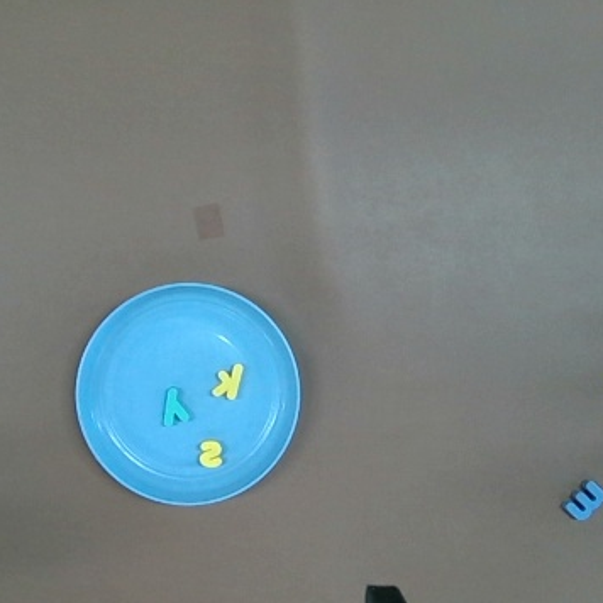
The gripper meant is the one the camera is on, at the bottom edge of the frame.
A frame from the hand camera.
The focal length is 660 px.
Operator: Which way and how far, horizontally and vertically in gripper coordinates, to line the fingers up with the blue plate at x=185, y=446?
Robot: 0.018 m left, 0.062 m down
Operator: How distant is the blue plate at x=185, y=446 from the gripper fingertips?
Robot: 0.439 m
